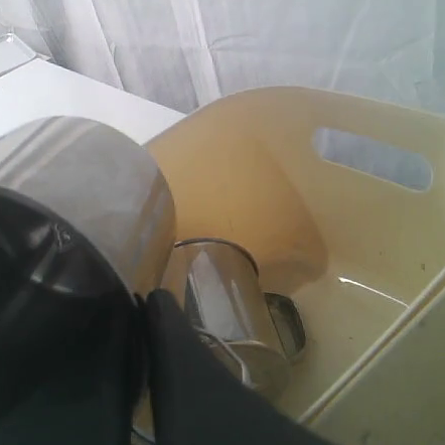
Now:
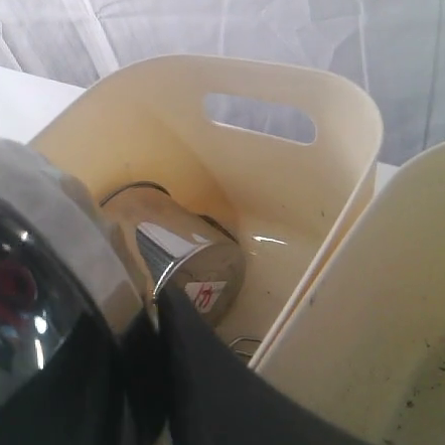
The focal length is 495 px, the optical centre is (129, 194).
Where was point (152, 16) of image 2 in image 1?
[265, 54]
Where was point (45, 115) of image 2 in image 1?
[143, 133]
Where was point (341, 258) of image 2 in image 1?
out of view
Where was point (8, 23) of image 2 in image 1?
[121, 46]
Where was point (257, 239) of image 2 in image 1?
[343, 280]
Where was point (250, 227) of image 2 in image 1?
[338, 267]
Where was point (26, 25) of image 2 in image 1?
[137, 50]
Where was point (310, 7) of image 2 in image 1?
[434, 62]
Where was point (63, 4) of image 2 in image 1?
[178, 33]
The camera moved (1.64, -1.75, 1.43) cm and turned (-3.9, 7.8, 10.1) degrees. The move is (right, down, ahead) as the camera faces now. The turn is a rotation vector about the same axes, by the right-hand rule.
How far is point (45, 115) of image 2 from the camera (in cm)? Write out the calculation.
In image 1: (143, 133)
Lens distortion: small
Without the rotation = (143, 133) rotated by (3.9, -7.8, -10.1) degrees = (61, 102)
Shift in x = 61 − 45 = 16 px
Pixels from centre = 61 − 129 = -68 px
Depth = (focal length × move right − pixels from centre × move ahead) ÷ shift = (495 × 1.64 − (-68) × 1.43) ÷ 16 = (811.8 − (-97.24)) ÷ 16 = 909.04 ÷ 16 = 56.8 cm
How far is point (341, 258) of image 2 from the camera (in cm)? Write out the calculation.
In image 1: out of view, so can't triangulate
Depth by eye ≈ 17.6 cm
